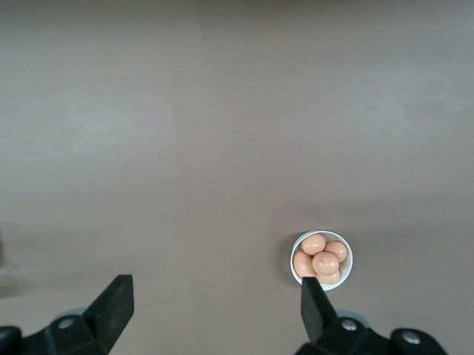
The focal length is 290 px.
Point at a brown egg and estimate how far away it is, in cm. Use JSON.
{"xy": [336, 248], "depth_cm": 54.3}
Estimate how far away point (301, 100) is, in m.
0.55
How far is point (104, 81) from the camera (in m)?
0.55
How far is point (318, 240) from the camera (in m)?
0.54
